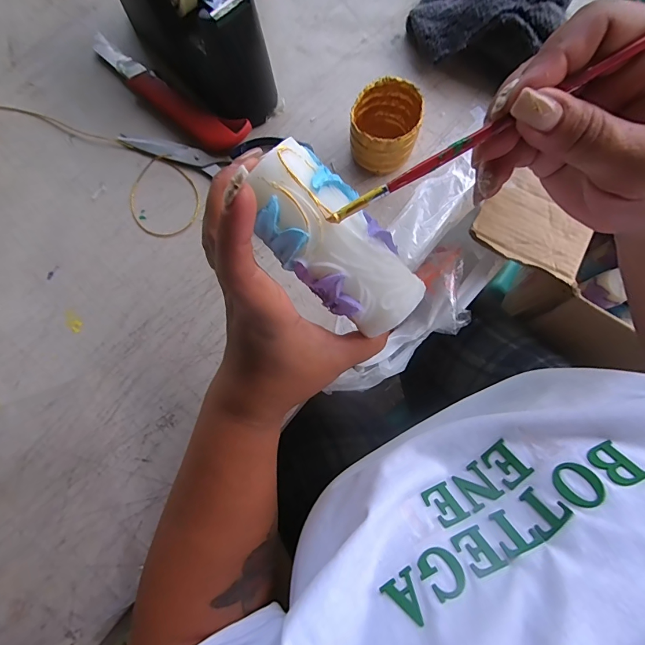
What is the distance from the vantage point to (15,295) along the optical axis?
0.333m

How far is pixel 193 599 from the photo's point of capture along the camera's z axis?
0.238m

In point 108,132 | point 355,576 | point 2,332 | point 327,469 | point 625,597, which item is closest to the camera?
point 625,597

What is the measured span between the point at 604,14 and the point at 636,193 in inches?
2.68

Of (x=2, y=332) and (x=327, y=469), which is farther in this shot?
(x=327, y=469)

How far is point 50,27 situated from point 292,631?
554 millimetres

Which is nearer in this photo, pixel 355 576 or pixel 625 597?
pixel 625 597

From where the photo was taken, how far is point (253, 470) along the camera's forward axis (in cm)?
23.8

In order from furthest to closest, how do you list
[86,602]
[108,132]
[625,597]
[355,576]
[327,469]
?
[327,469] > [108,132] > [86,602] > [355,576] > [625,597]

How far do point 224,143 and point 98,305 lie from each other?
0.598ft

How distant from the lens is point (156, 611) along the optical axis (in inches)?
9.59

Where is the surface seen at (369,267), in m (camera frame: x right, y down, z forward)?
(0.025, -0.030, 0.201)

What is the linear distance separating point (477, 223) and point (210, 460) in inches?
15.26

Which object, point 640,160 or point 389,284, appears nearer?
point 640,160

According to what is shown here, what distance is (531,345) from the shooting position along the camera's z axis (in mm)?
462

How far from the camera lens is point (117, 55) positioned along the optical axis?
36.9 cm

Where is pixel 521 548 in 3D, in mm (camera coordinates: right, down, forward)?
(94, 106, 177)

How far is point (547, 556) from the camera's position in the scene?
0.169 m

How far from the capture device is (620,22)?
0.456 ft

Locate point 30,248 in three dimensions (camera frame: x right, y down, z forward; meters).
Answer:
(-0.264, -0.067, 0.339)

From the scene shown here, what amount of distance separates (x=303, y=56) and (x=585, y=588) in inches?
17.66

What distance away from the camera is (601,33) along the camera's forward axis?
0.462 feet

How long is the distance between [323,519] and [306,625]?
0.220 ft
